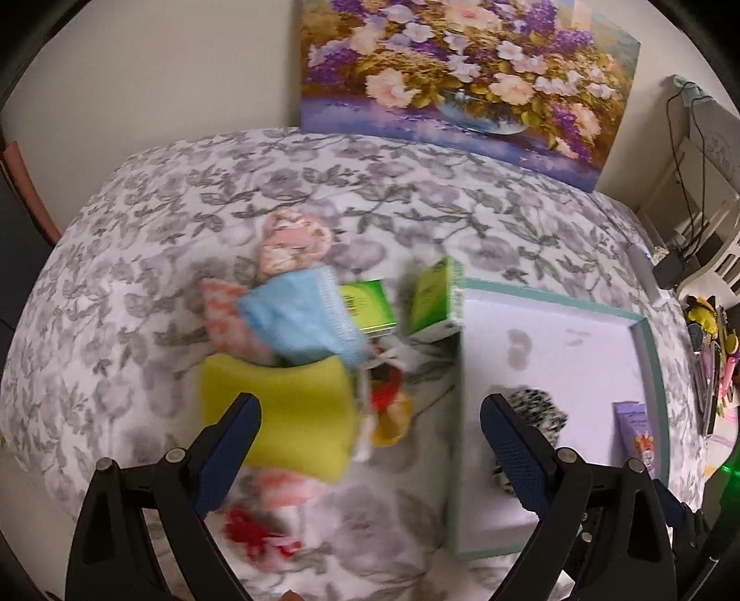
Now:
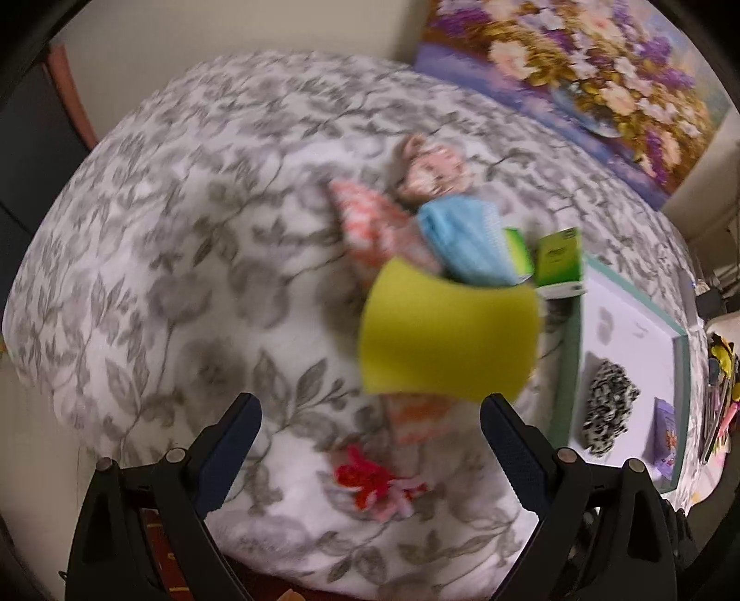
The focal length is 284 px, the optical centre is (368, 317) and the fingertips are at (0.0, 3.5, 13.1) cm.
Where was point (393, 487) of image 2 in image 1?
[267, 543]
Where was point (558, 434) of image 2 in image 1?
[452, 489]
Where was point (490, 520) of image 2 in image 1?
[392, 574]
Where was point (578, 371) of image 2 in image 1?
[466, 419]
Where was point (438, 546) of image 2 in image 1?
[339, 597]
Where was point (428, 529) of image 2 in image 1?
[324, 582]
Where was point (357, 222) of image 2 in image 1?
[216, 319]
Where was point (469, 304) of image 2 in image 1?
[264, 392]
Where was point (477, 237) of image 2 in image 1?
[289, 316]
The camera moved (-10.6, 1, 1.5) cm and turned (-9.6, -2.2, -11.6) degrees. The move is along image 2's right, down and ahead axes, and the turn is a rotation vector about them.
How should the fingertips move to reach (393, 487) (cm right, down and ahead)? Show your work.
Match in image 1: (267, 543)
Lens distortion: too large to triangulate
Depth by eye: about 15.1 cm
Right of the camera: about 1.5 cm
Down from the camera: about 10.3 cm
From the fingertips = (right, down, depth) - fingertips = (1.5, 10.3, 15.1) - (0.0, 3.5, 13.1) = (1.5, 6.8, 2.0) cm
Between the fingers? no
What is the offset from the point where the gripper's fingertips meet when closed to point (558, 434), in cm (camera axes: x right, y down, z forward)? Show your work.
Match in image 1: (452, 489)
Lens distortion: too large to triangulate
Depth by eye: about 17.4 cm
Right of the camera: about 15.0 cm
Down from the camera: about 9.3 cm
From the fingertips = (right, down, depth) - fingertips = (15.0, 9.3, 17.4) - (0.0, 3.5, 13.1) = (15.0, 5.8, 4.3) cm
Between the fingers? no
